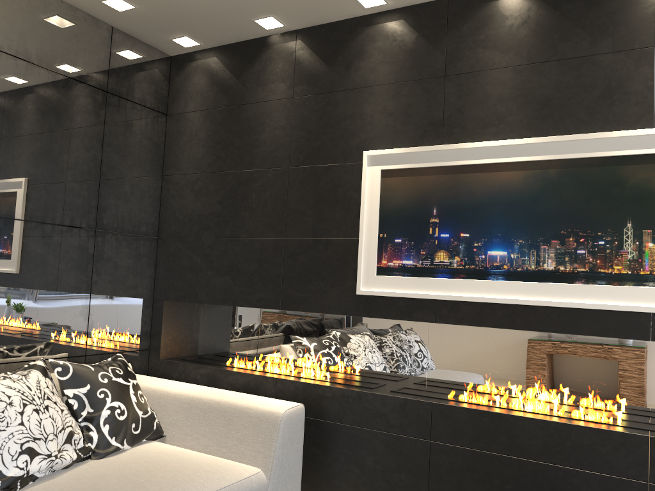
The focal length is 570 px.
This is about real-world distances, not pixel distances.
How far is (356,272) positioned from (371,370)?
0.70m

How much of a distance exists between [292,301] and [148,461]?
1.17m

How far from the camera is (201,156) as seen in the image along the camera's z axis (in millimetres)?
3830

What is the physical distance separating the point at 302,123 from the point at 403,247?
1.02 meters

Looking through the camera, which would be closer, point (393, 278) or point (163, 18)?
point (393, 278)

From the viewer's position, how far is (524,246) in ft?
8.95

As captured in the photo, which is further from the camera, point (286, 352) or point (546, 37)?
point (286, 352)

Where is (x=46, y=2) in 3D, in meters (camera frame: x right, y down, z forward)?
(-1.60, -1.38, 3.22)

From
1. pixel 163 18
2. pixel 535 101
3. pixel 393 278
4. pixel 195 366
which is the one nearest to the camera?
pixel 535 101

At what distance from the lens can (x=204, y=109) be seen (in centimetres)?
386

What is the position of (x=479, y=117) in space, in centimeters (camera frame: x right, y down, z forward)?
(78, -65, 290)

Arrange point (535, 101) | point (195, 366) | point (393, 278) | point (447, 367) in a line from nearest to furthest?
point (535, 101)
point (393, 278)
point (447, 367)
point (195, 366)

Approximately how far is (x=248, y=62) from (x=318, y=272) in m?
1.48

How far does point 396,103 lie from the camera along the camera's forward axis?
3141 millimetres

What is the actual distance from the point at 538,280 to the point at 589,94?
90cm

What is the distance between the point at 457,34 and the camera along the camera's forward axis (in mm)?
2998

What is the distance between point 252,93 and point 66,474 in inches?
94.6

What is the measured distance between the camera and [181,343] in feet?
13.3

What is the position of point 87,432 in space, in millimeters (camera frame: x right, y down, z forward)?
(-1144, 894, 2710)

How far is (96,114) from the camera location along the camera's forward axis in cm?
352

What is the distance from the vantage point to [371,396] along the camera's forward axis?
3.06 m

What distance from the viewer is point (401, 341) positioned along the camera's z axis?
11.2 feet
